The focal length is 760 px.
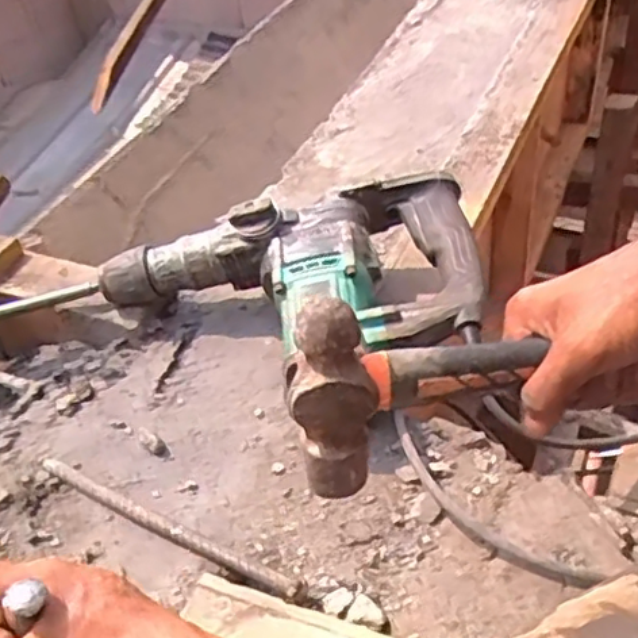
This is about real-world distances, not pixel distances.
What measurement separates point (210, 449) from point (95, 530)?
0.12 meters

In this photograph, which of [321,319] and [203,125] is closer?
[321,319]

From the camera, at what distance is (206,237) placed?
2.442 ft

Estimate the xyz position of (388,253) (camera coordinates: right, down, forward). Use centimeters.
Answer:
(7.5, -6.9, 82.4)

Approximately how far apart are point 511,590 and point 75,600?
0.32 metres

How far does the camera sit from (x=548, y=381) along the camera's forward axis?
38.6 centimetres

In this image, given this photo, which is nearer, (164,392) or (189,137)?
(164,392)

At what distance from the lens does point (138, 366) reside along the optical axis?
2.513ft

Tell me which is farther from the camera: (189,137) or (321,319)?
(189,137)

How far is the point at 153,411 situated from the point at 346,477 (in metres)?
0.34

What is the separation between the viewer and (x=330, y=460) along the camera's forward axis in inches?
16.15

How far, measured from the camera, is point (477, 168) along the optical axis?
0.91m

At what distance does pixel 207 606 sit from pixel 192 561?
0.138ft

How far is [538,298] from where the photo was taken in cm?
41.1

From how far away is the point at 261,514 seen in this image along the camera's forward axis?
61.2cm

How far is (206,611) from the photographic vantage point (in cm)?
54.0

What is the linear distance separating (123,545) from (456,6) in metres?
1.06

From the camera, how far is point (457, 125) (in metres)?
1.00

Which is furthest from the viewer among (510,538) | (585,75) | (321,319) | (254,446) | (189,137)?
(585,75)

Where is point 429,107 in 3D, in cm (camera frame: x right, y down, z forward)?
(15.2, -28.7, 106.1)

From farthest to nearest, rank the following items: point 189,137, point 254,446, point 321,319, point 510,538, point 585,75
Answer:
point 585,75 > point 189,137 > point 254,446 > point 510,538 > point 321,319

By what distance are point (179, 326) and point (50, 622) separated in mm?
450

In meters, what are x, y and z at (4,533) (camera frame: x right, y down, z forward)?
(-0.253, 0.174, 0.616)
